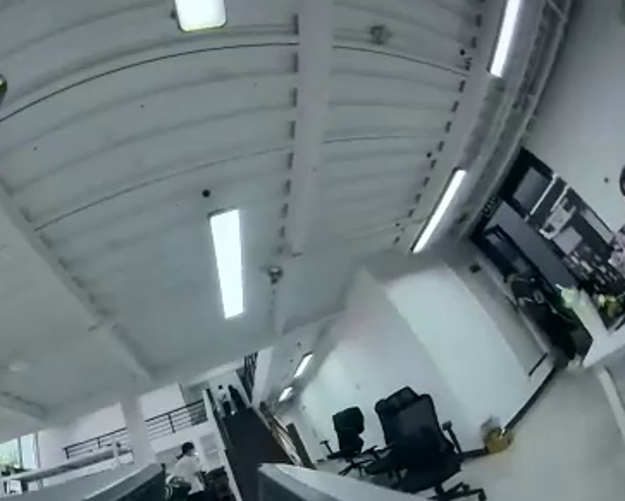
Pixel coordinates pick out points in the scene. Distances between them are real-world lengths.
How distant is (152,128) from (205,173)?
1.518 ft

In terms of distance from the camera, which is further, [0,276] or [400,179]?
[400,179]

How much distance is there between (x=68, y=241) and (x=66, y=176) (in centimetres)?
47.7

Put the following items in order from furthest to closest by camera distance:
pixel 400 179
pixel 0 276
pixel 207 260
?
pixel 400 179 → pixel 207 260 → pixel 0 276

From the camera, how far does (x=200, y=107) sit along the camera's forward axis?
56.62 inches

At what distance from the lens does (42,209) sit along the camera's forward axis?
105.6 centimetres

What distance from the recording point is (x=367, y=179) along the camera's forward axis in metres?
2.718

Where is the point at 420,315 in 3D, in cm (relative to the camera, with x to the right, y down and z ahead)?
(133.0, 71.5, 320.6)

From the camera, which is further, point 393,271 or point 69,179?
point 393,271

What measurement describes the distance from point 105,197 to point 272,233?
1.436 m

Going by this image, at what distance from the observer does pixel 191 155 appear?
157.0cm

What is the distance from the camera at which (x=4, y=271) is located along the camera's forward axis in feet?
3.217

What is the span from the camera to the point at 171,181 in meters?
1.569

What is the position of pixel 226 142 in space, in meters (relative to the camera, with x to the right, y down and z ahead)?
(-0.507, -0.726, 1.667)

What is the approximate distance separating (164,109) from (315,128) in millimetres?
933

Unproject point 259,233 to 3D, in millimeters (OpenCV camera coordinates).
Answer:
(-458, -161, 2342)

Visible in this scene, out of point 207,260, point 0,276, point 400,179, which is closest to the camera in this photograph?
point 0,276

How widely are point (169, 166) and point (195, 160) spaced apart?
0.170 meters

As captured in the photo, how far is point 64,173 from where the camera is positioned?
107.4 centimetres

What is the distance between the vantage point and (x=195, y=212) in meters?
1.819

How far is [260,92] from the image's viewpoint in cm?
161.3

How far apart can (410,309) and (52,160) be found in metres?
3.608

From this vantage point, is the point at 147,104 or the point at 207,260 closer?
the point at 147,104
